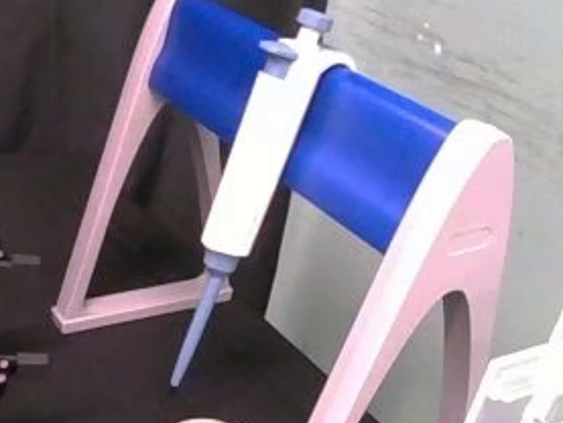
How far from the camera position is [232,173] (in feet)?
1.487

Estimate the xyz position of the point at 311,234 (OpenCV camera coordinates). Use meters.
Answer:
(0.038, 0.033, 1.097)

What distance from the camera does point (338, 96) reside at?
0.443m

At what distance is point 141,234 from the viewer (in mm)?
810

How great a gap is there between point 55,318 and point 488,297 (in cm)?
36.4

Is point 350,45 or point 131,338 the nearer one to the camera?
point 131,338

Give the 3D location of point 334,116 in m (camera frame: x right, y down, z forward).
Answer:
(0.026, -0.049, 0.443)

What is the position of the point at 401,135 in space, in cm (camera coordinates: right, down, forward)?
(5.6, -3.5, 40.9)

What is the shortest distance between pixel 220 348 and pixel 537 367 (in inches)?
13.10

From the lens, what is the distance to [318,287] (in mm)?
1107

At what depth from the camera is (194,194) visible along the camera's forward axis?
105.3 cm

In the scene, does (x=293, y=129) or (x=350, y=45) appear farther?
(x=350, y=45)

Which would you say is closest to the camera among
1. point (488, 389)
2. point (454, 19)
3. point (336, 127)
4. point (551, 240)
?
point (488, 389)

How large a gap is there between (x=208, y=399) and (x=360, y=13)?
54.7 centimetres

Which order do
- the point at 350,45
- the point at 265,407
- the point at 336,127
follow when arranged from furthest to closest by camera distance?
the point at 350,45
the point at 265,407
the point at 336,127

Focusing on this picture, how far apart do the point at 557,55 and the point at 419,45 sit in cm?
16.3

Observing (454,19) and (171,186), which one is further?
(171,186)

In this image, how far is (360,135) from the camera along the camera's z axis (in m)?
0.429

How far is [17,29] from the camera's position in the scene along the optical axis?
86.5 cm

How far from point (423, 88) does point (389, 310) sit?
56.9 cm

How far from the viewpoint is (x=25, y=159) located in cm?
91.9

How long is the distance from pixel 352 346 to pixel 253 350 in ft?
0.893

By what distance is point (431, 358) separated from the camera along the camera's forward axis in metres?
0.974
